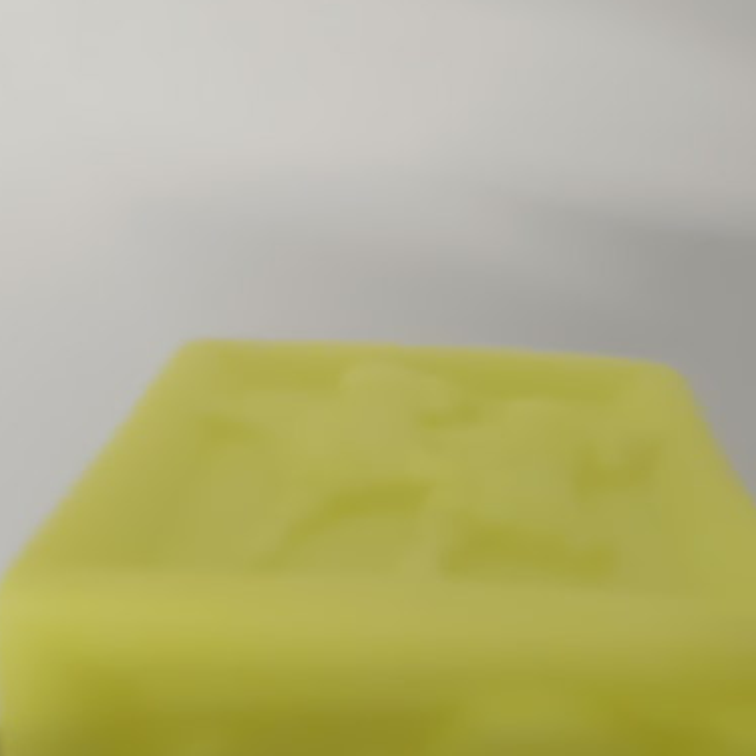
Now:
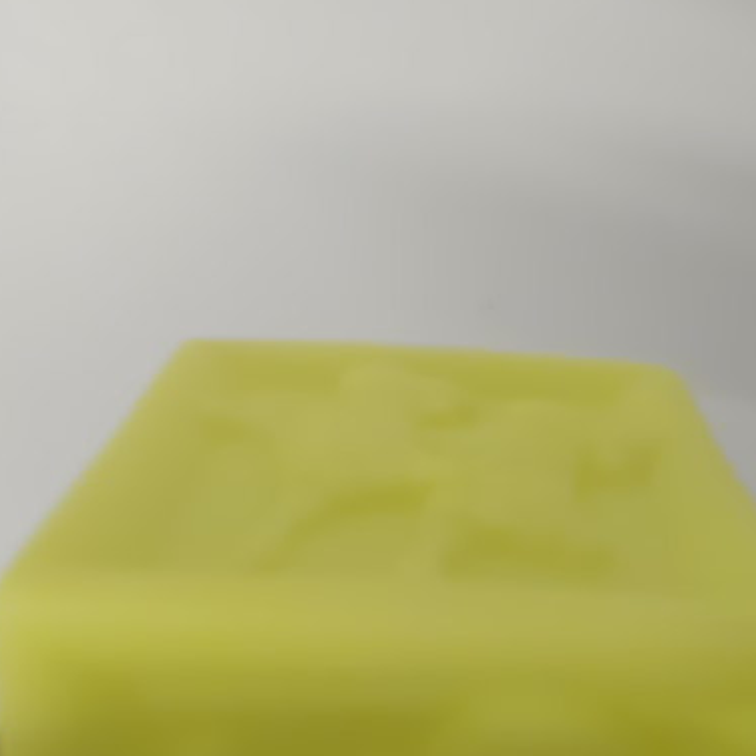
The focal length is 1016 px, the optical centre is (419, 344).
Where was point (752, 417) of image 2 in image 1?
out of view
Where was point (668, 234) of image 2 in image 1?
[749, 297]
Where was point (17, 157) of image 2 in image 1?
out of view
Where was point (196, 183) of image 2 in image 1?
[116, 231]
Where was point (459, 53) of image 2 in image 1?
[469, 56]
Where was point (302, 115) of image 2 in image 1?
[257, 140]
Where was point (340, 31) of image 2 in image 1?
[308, 26]
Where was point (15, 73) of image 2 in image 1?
out of view
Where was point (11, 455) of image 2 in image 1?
out of view
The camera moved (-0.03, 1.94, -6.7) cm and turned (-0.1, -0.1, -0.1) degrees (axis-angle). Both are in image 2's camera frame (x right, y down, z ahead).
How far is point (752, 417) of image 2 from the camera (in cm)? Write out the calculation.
Match in image 1: out of view, so can't triangulate
Depth ≈ 28.1 cm
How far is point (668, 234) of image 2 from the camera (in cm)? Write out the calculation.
Match in image 1: (749, 297)
Lens distortion: small
Without the rotation = (749, 297) rotated by (0.1, 0.1, 0.1) degrees = (751, 296)
Disparity in x = 751 − 668 = 83 px
Pixels from centre = 751 − 419 = 332 px
Depth = (focal length × move right − pixels from centre × move ahead) / disparity = (1016 × (-0.03) − 332 × (-6.7)) / 83 = (-30.48 − (-2224.4)) / 83 = 2193.92 / 83 = 26.4 cm
